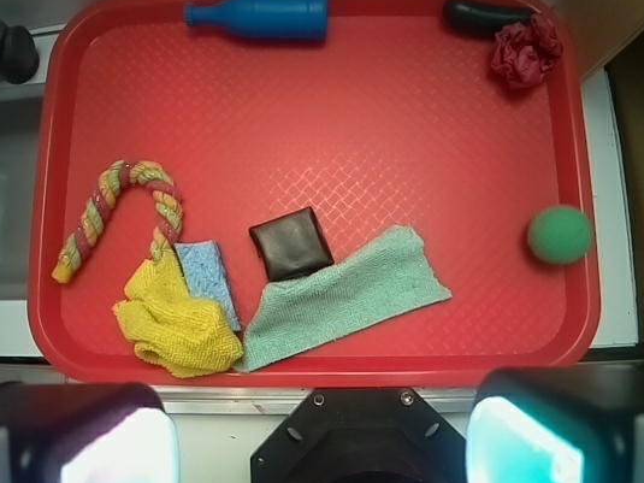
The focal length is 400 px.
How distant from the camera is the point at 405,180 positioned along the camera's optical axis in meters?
0.310

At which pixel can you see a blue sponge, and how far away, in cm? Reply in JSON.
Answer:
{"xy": [210, 277], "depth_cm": 28.0}

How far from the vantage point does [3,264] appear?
296 mm

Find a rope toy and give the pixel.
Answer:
[100, 204]

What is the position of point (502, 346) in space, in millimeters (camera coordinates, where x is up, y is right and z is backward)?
(-77, 134, -291)

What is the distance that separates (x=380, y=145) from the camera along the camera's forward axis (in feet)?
1.030

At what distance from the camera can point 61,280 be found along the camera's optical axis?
0.283 metres

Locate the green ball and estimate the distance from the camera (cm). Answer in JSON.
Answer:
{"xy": [559, 235], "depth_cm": 27.8}

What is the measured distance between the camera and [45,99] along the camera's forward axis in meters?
0.300

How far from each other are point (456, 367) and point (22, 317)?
33.4 cm

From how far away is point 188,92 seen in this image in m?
0.317

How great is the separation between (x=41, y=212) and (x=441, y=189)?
30.4 centimetres

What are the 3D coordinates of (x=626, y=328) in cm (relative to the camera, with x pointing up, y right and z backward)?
(-6.7, 23.8, -29.8)

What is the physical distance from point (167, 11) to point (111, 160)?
0.132 meters

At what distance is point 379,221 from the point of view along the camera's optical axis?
1.001 ft

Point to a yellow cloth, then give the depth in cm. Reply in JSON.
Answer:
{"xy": [177, 320], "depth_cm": 26.8}

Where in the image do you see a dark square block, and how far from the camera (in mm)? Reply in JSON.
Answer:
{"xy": [289, 241], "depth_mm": 286}

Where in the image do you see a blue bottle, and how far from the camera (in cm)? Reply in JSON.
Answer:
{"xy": [258, 15], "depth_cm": 30.8}

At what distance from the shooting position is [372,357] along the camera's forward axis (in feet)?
0.951

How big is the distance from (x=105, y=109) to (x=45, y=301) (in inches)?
6.27
